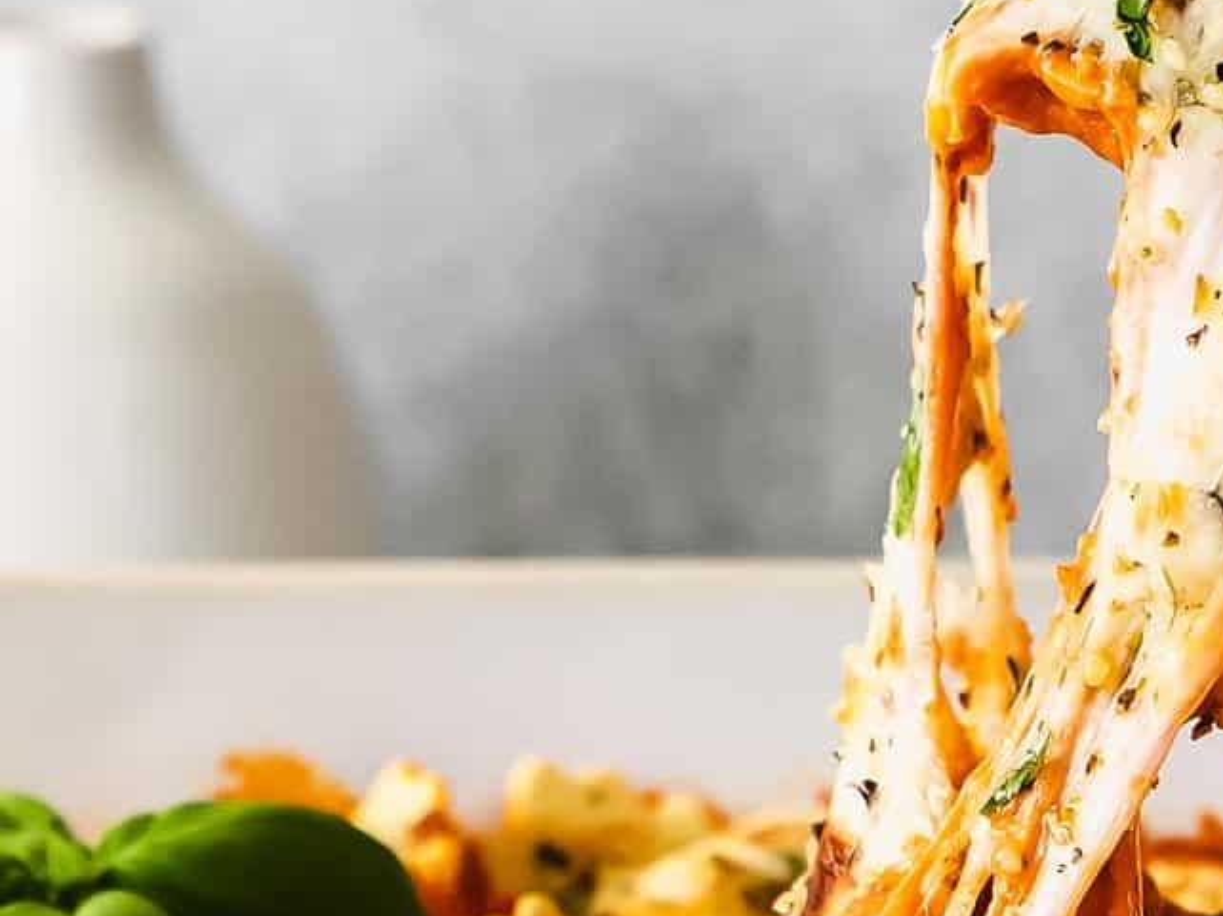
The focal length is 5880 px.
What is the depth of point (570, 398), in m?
1.14
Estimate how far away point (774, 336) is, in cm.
113.8
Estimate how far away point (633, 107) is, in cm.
113.6
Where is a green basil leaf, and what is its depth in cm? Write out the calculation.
Pixel: (261, 871)
Edge pixels: (98, 850), (420, 894)
Span in pixels = √((420 − 98)² + (894 − 850)²) = 325 px
Real span ≈ 3.7 cm
Distance = focal length × real span ÷ span in pixels = 5880 × 3.7 ÷ 325 = 66.9 cm
